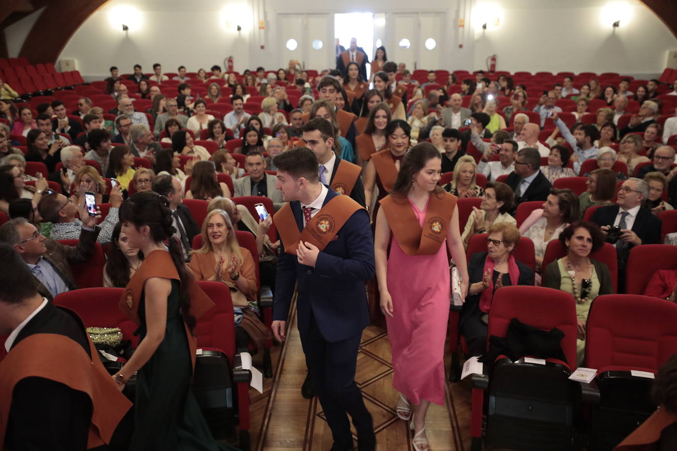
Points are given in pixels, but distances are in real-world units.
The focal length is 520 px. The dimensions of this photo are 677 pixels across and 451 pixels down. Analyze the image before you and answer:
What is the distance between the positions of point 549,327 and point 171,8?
15331 millimetres

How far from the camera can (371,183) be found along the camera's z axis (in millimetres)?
3881

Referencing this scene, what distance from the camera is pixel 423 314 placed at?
254 cm

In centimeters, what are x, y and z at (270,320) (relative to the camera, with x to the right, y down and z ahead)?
(-42, 58, 317)

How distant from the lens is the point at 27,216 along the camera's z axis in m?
3.40

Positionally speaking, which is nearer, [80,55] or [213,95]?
[213,95]

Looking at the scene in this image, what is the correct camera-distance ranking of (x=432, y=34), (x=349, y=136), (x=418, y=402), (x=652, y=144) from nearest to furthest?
1. (x=418, y=402)
2. (x=349, y=136)
3. (x=652, y=144)
4. (x=432, y=34)

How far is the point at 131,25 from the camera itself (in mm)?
15172

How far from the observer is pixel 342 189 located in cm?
318

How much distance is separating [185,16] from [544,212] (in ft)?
46.7

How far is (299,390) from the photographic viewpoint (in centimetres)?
312

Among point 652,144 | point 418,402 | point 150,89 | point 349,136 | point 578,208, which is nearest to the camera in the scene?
point 418,402

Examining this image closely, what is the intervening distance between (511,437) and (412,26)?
14.1 m

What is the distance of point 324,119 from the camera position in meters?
3.26

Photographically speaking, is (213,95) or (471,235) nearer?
(471,235)

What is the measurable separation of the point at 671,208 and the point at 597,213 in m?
0.88

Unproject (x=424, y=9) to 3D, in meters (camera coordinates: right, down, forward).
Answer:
(2.43, -6.09, 14.59)

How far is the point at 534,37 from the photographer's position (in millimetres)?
14891

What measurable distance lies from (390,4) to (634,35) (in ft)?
22.6

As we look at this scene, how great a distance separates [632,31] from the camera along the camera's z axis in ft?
47.5

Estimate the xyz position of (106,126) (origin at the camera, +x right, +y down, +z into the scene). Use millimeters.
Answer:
(-3371, -1444, 7520)

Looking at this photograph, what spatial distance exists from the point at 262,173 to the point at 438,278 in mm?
2334

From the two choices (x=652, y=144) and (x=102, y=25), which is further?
(x=102, y=25)
